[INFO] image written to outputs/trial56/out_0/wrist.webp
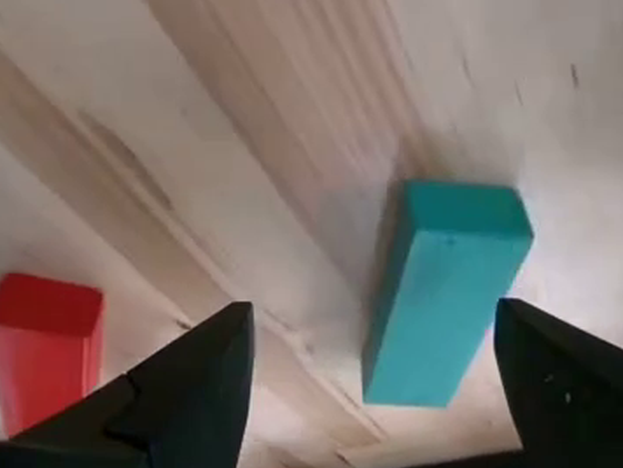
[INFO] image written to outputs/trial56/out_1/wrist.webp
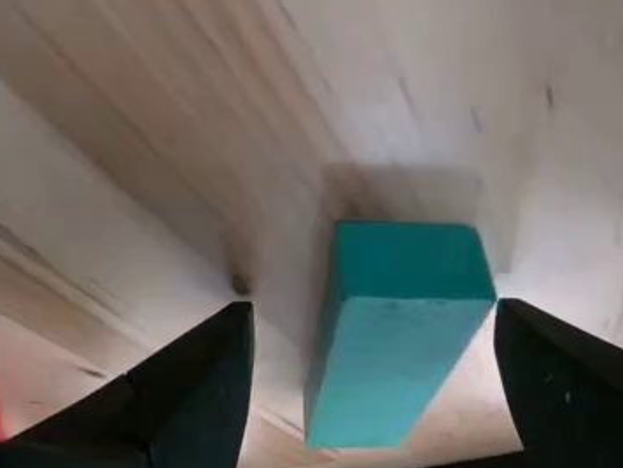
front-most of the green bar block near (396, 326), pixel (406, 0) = pixel (406, 0)
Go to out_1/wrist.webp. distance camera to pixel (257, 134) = 76 mm
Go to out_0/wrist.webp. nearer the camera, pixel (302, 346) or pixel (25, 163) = pixel (25, 163)
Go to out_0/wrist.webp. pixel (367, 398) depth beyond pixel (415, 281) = 37 mm
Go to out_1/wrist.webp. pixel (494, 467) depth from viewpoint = 199 mm
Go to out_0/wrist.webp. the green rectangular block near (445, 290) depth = 119 mm
